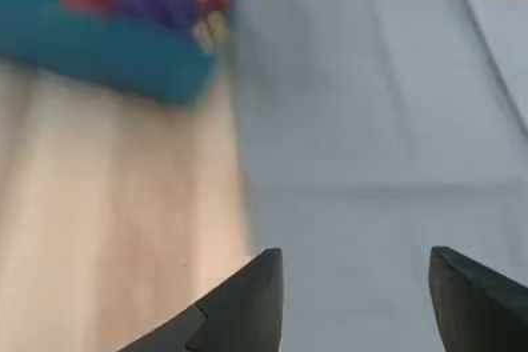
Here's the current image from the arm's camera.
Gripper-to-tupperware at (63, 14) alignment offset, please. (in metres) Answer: left by 0.152 meters; up by 0.063 meters
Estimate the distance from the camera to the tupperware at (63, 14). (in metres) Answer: 0.240 meters
